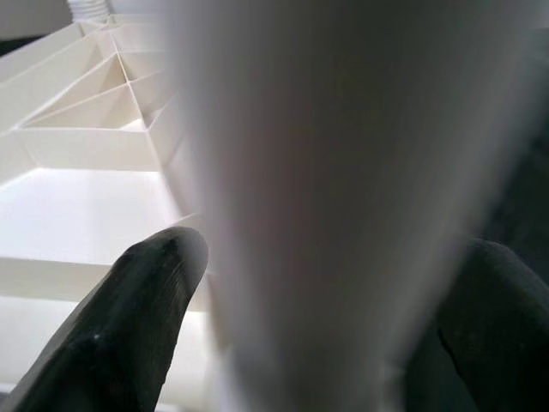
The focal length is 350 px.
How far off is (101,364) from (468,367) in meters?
0.075

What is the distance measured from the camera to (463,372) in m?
0.079

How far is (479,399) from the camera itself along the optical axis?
7.4 centimetres

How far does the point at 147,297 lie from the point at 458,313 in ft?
0.221

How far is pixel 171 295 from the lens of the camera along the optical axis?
76mm

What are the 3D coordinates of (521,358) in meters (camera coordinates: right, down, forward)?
(0.045, 0.028, 0.063)

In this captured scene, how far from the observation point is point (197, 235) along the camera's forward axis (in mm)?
102

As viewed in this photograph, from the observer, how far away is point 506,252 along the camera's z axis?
83 mm

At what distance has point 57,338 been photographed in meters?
0.062

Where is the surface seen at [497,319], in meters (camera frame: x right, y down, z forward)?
(0.044, 0.023, 0.069)

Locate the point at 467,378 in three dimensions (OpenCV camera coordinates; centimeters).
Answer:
(4.4, 4.0, 7.9)

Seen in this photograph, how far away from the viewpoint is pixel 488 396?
0.234 ft

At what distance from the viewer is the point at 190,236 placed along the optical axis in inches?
3.69

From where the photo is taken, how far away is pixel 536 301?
0.063 metres

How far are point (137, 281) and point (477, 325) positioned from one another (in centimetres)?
7.1
